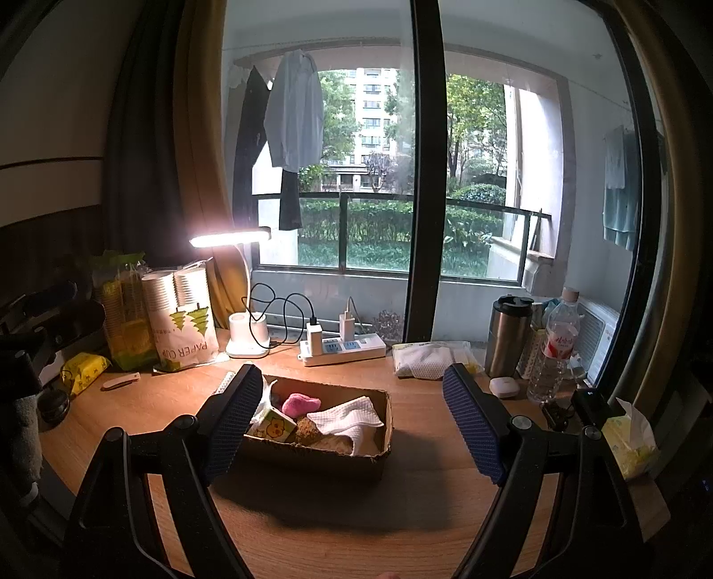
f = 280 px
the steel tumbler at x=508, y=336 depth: 481 mm
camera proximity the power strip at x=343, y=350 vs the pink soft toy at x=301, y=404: The pink soft toy
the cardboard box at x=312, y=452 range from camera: 285 mm
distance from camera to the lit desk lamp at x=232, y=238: 467 mm
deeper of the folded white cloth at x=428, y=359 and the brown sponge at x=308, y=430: The folded white cloth
